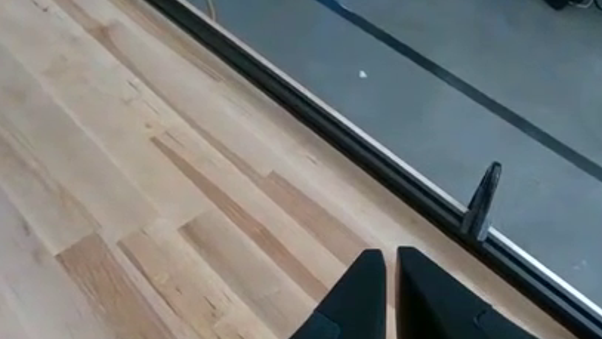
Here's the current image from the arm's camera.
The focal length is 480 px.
Range to the spot at pixel (221,3)? Tell me briefly.
Answer: Around 2.34 m.
Can you measure the spot at pixel (80,31) to the spot at pixel (573,123)? Answer in a sentence.
Answer: My estimate is 1.88 m.
I want the one farther from the camera, the spot at pixel (326,15) or the spot at pixel (80,31). Tell me briefly.
Answer: Probably the spot at pixel (326,15).
